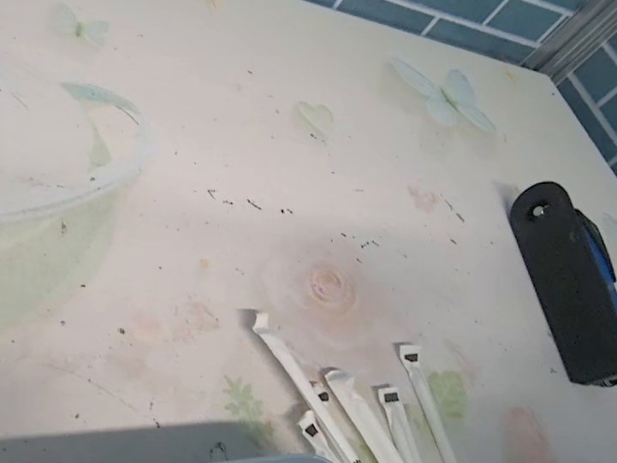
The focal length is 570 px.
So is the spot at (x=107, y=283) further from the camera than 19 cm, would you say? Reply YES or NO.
YES.
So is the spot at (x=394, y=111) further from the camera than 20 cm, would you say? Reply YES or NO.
YES.
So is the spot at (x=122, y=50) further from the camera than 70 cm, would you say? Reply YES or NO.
NO.
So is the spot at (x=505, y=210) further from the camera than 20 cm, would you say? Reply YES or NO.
YES.
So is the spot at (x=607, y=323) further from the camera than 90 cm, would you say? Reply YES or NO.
NO.
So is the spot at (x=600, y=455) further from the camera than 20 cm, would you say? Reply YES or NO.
YES.
